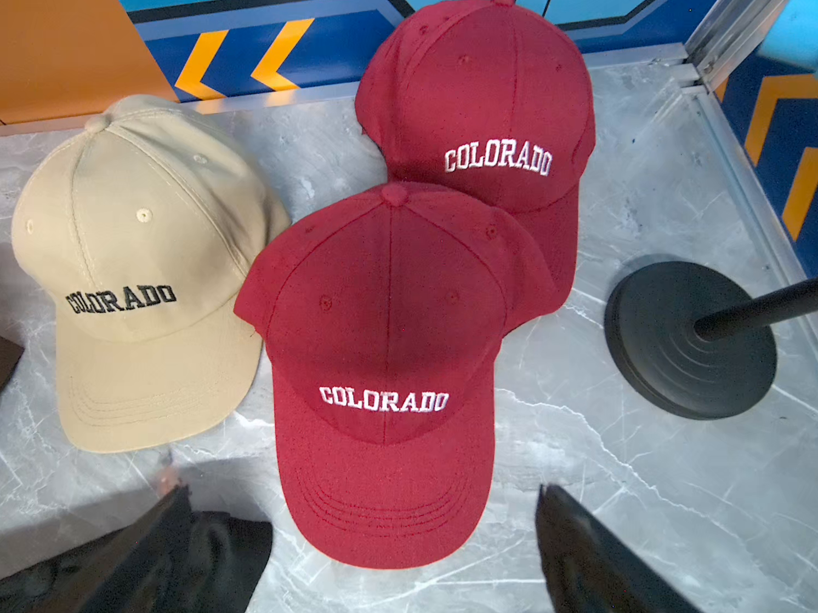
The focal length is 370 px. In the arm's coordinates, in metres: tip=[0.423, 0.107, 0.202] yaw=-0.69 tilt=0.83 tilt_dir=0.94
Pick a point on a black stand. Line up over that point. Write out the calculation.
Black stand: pixel (690, 342)
Spot straight below the gripper: (380, 471)
Gap right in the picture ≈ 0.228 m
Gap up in the picture ≈ 0.084 m
Picture right, in the arm's axes = (cos(yaw), sin(yaw)) = (cos(-0.69), sin(-0.69)) = (0.771, -0.637)
Picture up, in the arm's axes = (-sin(yaw), cos(yaw)) = (0.637, 0.771)
Move = gap right · picture right + gap up · picture up = 0.228 · (0.771, -0.637) + 0.084 · (0.637, 0.771) = (0.229, -0.080) m
Target = tip + move = (0.423, 0.107) + (0.229, -0.080) = (0.652, 0.027) m
Distance to move = √(0.229² + (-0.080)²) = 0.243 m
Lined up already (within 0.02 m)? 0.243 ≥ 0.02, so no
